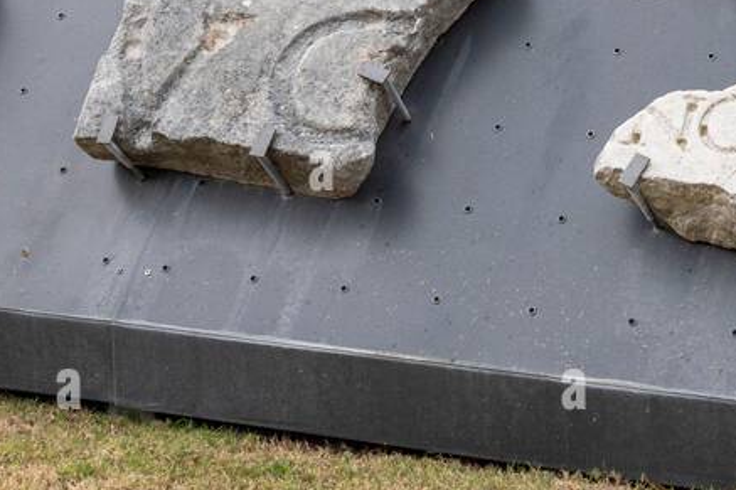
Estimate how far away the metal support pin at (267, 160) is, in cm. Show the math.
Edges: (263, 128), (282, 197)
Physical size ≈ 15.5 cm
Size in the image = √((282 - 263)² + (197 - 128)²) = 72 px
Focal length ≈ 1880 px
Depth = focal length · physical size / size in the image = 1880 · 15.5 / 72 = 404.7 cm
